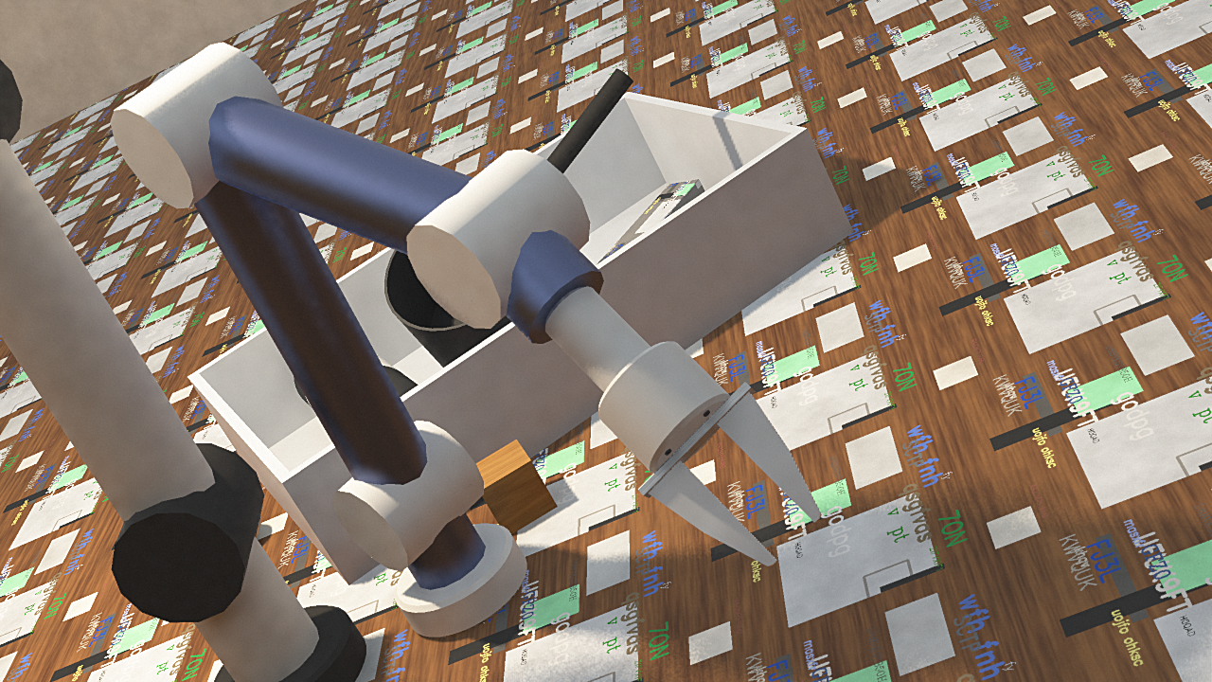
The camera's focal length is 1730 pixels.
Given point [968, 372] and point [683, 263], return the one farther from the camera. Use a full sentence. Ranking point [968, 372] and point [683, 263] by depth, the farther comes out as point [683, 263].
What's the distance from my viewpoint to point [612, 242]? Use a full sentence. In camera coordinates, point [612, 242] has a depth of 6.5 feet.
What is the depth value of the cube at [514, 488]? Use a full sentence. The distance from the camera to the cube at [514, 488] is 4.9 feet.
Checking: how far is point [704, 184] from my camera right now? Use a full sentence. Along the camera's viewing axis, point [704, 184] is 6.4 feet out.
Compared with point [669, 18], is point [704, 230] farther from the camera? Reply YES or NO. NO
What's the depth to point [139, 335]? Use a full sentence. From the lens, point [139, 335] is about 8.2 feet away.
